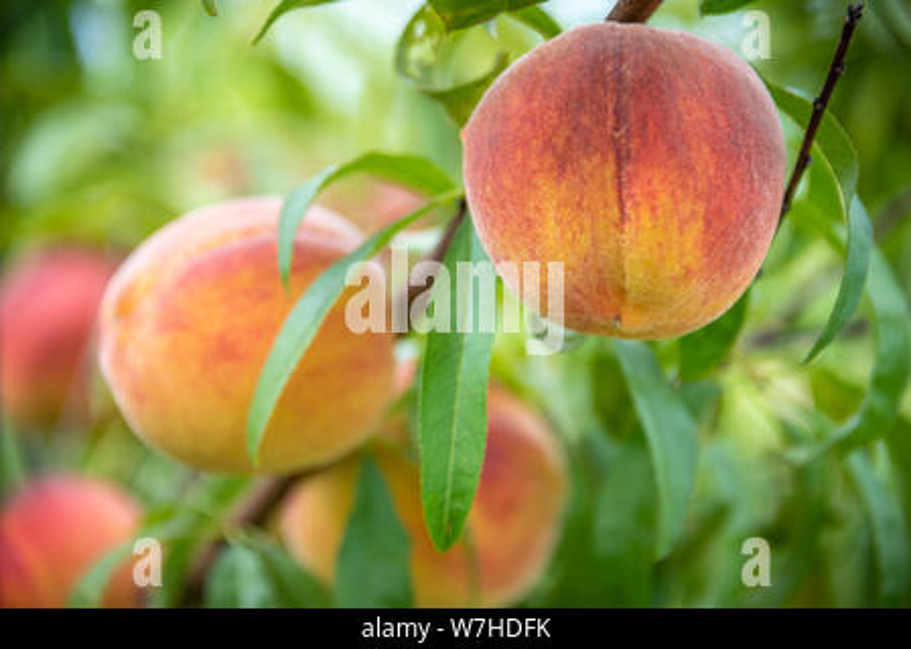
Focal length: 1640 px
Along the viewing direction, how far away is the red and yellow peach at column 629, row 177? around 31.6cm
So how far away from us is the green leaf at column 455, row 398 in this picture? around 35.5cm
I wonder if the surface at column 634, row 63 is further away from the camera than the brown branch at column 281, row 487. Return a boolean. false
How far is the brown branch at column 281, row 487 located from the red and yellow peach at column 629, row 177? around 18.0cm
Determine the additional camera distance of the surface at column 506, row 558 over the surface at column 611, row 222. around 16.4cm
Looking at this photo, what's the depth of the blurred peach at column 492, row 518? around 47.9cm
